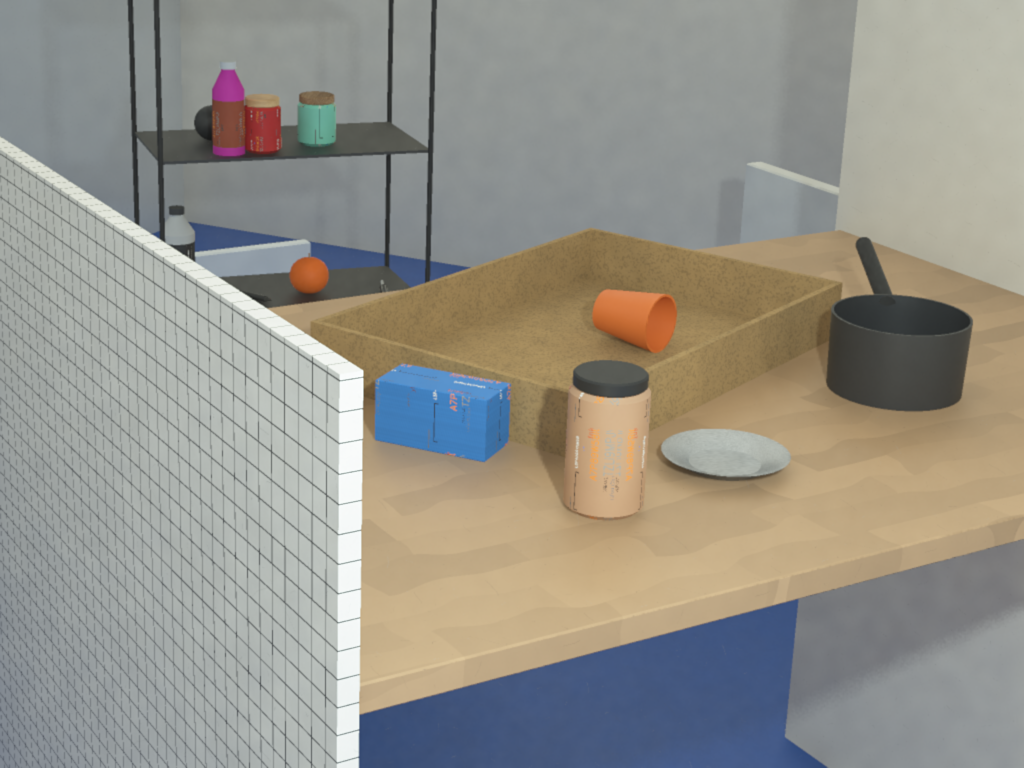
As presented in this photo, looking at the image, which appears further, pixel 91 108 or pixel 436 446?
pixel 91 108

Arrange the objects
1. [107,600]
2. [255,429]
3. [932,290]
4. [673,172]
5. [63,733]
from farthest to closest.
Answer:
1. [673,172]
2. [932,290]
3. [63,733]
4. [107,600]
5. [255,429]

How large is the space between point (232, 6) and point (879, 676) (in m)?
3.88

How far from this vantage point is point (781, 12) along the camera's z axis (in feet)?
17.92

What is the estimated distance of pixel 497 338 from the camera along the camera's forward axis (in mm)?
2421

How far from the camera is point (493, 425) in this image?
2.03 meters

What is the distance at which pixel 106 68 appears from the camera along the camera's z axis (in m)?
5.98

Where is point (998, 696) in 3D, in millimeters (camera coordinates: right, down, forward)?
(748, 480, 2874)

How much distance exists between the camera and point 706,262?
8.451 ft

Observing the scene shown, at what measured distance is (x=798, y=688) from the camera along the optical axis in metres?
3.30

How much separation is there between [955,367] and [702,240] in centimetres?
356.5

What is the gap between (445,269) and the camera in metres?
6.10

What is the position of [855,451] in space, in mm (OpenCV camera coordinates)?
(385, 76, 2097)

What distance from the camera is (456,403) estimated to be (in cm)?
201.6

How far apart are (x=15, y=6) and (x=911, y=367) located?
3986mm

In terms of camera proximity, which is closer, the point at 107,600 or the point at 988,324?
the point at 107,600

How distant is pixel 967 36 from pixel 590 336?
0.77 metres
